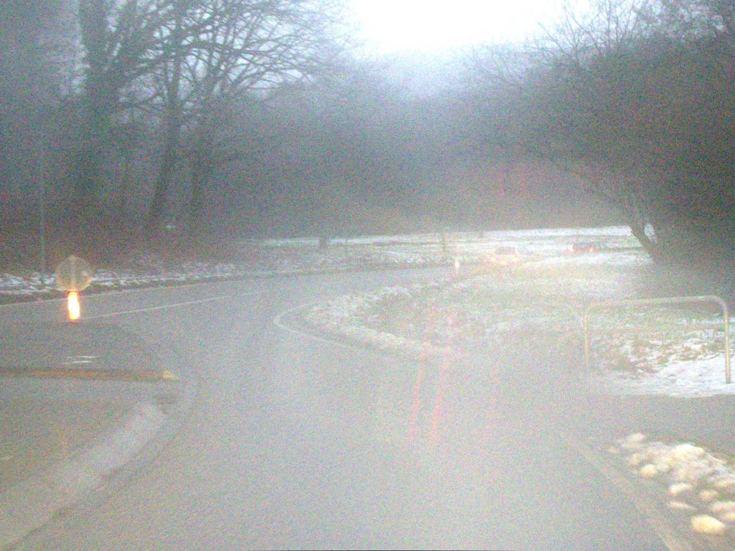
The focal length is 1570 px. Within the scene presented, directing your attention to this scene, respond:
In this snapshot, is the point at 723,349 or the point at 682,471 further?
the point at 723,349

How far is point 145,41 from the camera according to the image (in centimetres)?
7424

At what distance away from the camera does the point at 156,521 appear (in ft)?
29.3

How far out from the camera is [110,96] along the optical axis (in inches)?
2934

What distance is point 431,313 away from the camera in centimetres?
3529

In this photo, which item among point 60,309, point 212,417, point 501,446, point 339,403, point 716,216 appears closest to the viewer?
point 501,446

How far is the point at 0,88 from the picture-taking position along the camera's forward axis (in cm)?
7113

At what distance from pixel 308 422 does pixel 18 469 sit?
452cm

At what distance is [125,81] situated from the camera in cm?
7524

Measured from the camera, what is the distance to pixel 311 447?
12.5m

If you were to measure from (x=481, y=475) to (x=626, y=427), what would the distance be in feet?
13.4

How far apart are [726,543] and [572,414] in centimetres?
699

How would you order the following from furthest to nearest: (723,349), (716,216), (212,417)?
(716,216) > (723,349) > (212,417)

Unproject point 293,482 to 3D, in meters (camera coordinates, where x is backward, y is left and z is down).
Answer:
(-10.51, 0.49, 1.38)

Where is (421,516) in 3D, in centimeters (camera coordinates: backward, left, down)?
(-921, -32, 140)

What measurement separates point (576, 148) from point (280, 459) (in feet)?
157

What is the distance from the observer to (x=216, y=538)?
8.54m

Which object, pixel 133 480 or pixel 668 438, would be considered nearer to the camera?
pixel 133 480

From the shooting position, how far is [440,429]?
14413 mm

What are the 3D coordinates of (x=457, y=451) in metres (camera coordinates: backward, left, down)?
(-13.14, -0.75, 1.46)

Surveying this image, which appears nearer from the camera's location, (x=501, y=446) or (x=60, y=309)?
(x=501, y=446)

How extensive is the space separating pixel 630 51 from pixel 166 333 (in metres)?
24.4

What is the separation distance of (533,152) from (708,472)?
37115 mm
